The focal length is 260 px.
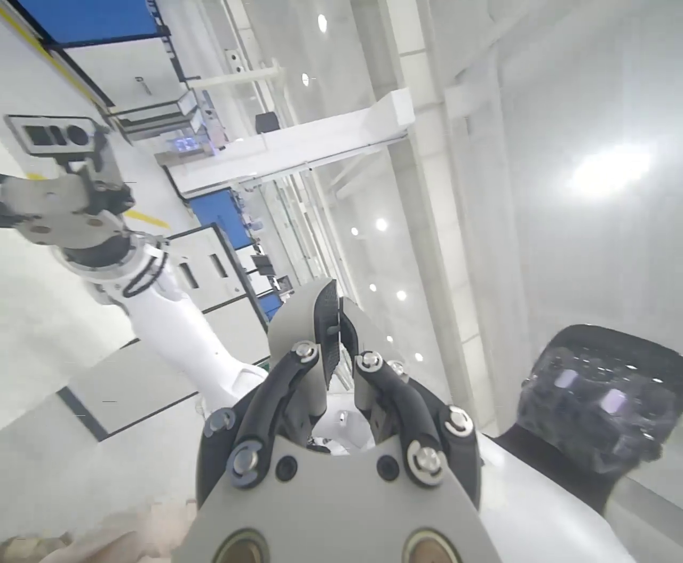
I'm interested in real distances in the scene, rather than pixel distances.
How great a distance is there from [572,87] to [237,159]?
11.838 ft

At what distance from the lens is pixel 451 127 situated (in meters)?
2.756

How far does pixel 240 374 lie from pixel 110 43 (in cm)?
311.5

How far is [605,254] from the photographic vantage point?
6.950ft

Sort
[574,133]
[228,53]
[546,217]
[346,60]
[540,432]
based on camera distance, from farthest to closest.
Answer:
[228,53]
[346,60]
[546,217]
[574,133]
[540,432]

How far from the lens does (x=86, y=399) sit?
2.723 ft

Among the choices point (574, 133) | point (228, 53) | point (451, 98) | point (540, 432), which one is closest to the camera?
point (540, 432)

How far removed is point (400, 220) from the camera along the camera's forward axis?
3670 mm

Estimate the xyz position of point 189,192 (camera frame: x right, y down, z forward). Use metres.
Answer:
(-2.180, -1.579, 3.564)

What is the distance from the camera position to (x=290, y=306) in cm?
11.2

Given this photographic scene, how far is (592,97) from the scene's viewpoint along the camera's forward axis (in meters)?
1.801

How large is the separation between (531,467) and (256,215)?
521.5 cm

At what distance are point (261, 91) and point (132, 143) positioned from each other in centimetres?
238.6

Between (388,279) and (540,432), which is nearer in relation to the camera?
(540,432)

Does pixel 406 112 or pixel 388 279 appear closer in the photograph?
pixel 406 112

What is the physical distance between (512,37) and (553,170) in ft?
4.052

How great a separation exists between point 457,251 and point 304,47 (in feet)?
11.964

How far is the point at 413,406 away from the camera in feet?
0.239

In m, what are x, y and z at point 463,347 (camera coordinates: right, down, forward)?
(1.895, 0.720, 3.604)

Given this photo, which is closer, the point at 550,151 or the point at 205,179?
the point at 550,151

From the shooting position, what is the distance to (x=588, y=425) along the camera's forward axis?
301 mm

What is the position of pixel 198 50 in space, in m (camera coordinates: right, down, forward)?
(-2.070, -3.739, 3.518)

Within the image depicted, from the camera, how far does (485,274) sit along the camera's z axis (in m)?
3.205
